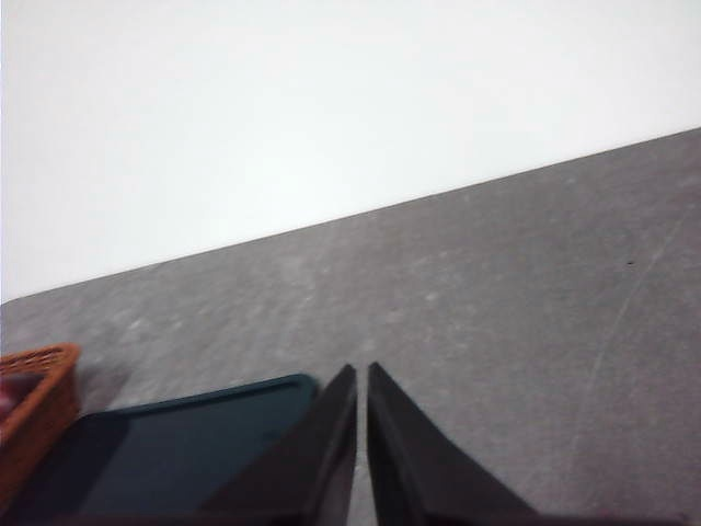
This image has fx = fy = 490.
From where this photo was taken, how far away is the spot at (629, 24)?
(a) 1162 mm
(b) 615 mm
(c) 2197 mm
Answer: (b) 615 mm
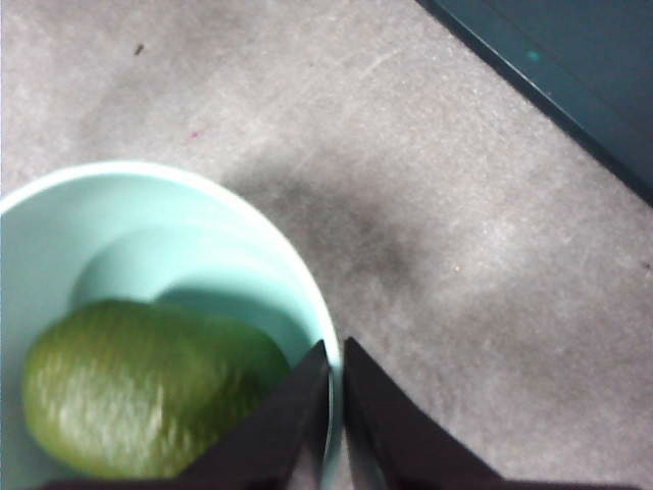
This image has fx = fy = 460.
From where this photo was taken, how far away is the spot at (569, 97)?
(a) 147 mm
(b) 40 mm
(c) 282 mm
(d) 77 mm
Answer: (a) 147 mm
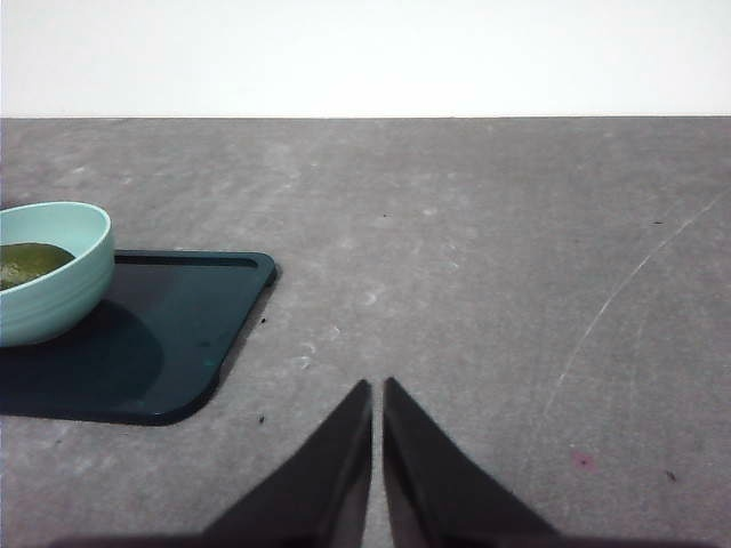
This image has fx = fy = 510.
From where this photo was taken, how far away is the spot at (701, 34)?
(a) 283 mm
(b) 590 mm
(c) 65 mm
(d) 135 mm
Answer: (b) 590 mm
